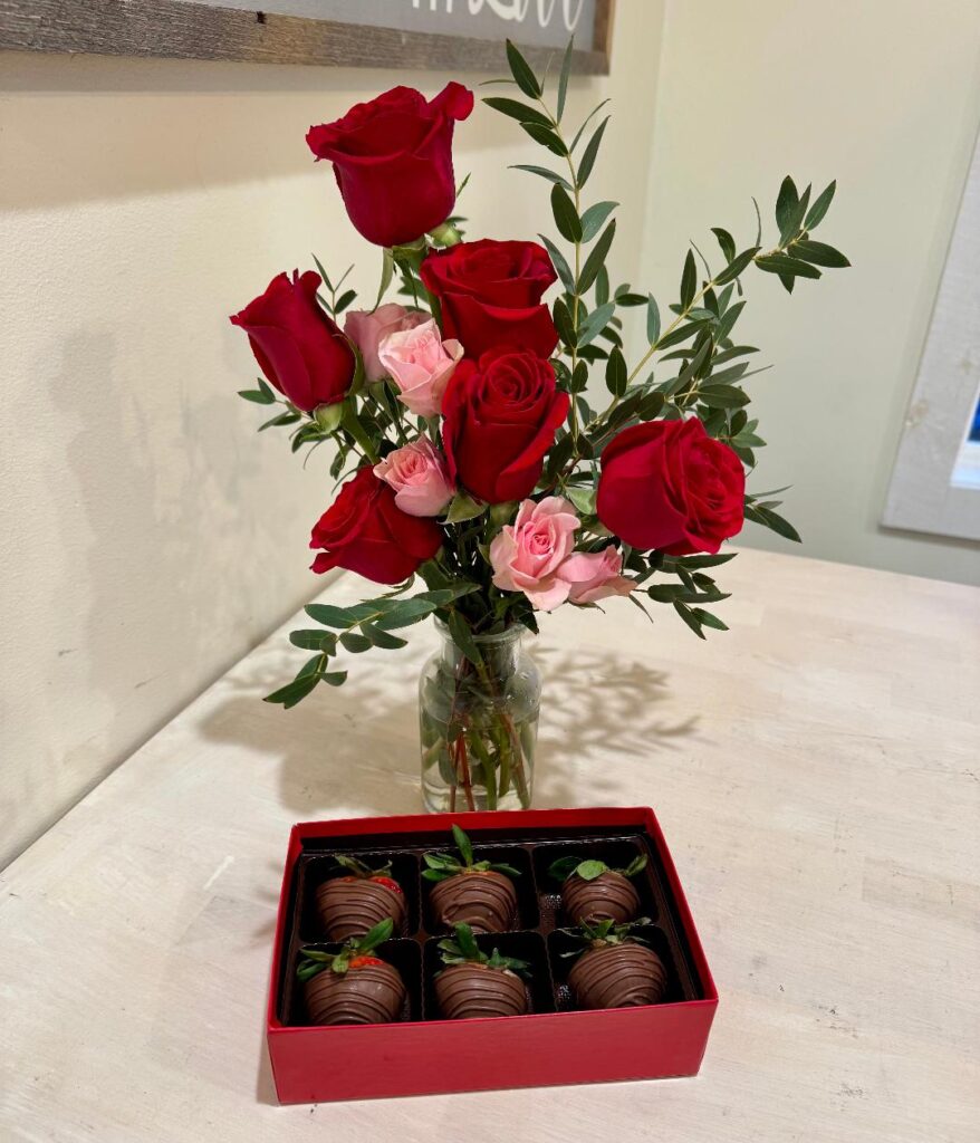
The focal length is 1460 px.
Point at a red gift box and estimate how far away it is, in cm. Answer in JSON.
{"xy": [538, 941], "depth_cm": 82.3}
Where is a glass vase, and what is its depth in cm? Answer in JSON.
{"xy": [478, 724], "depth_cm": 91.7}
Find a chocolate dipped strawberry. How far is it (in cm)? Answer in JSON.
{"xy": [353, 982], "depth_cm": 77.6}
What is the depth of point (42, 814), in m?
0.947
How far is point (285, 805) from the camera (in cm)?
97.8
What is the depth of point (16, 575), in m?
0.878
